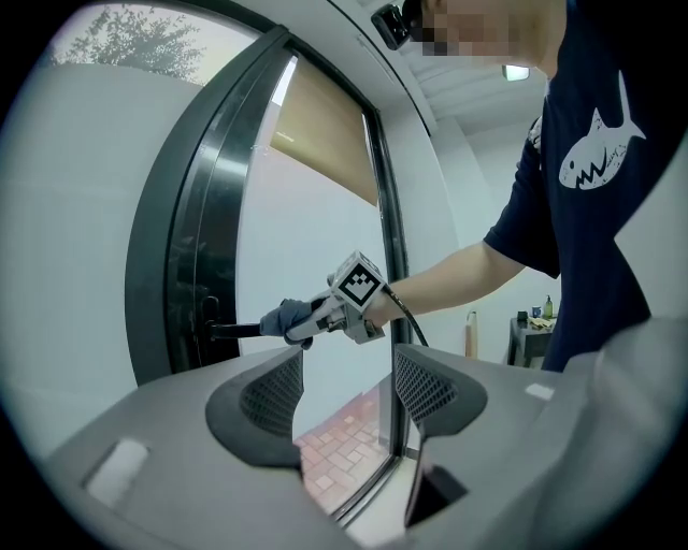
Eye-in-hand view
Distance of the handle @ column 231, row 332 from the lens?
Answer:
23.7 cm
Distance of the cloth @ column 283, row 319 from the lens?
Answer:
26.4 cm
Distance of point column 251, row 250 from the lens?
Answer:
33.0 cm
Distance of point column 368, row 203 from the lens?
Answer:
72.6 cm
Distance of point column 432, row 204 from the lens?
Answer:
77.4 cm
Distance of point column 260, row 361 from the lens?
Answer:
6.4 cm
